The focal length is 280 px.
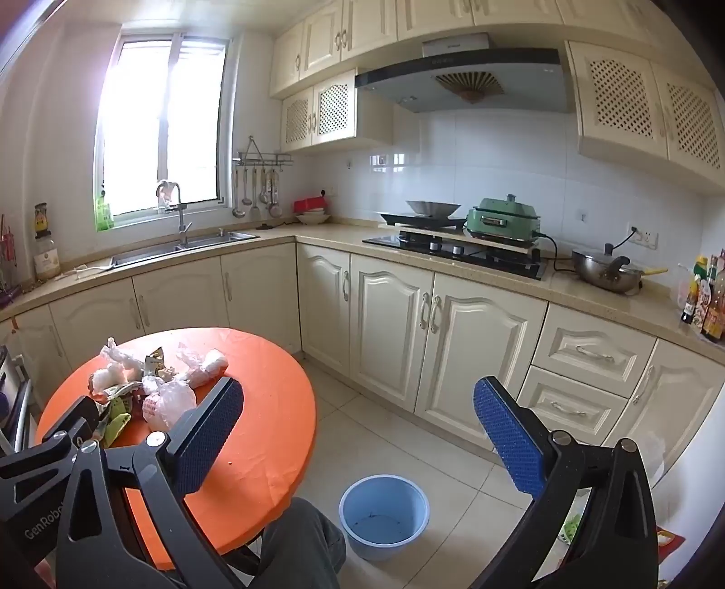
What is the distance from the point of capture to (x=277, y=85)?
141.6cm

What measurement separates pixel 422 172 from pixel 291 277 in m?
0.91

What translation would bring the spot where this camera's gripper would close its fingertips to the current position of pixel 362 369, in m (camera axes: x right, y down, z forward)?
(0.028, 0.302, 1.165)

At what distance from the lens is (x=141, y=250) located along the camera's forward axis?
3.744 ft

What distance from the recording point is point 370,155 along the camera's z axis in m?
1.59

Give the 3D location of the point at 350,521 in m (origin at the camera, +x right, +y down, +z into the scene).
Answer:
(-0.016, 0.674, 0.647)

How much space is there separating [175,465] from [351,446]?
3.747ft

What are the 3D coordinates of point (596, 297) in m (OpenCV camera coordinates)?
(0.710, -0.003, 0.600)

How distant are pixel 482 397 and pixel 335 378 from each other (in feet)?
4.75

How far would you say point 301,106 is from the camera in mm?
1471

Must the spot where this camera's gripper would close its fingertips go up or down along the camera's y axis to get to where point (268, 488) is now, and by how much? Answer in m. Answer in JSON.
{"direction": "down", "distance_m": 0.171}

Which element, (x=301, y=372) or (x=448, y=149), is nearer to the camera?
(x=301, y=372)

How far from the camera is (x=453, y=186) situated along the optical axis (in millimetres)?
1307

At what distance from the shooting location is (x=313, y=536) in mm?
333

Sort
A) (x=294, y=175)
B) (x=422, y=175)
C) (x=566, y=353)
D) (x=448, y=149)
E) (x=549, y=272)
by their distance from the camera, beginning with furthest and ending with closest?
(x=294, y=175)
(x=422, y=175)
(x=448, y=149)
(x=549, y=272)
(x=566, y=353)

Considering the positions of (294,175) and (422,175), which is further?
(294,175)

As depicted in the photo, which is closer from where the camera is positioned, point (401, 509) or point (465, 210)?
point (401, 509)

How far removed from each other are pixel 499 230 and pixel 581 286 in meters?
0.34

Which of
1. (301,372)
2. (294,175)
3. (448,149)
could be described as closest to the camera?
(301,372)

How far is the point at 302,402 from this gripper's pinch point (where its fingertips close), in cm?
29.1

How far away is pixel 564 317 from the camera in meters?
0.63

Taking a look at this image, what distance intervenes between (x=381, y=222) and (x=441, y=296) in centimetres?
90.9

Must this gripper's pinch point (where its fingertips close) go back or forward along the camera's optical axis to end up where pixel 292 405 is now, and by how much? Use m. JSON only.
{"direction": "forward", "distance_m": 0.249}

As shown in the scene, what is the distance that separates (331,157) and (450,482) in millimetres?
2023

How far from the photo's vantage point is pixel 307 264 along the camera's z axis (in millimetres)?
1362

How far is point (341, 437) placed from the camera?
1.09m

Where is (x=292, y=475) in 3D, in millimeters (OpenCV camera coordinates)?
(-72, 200, 263)
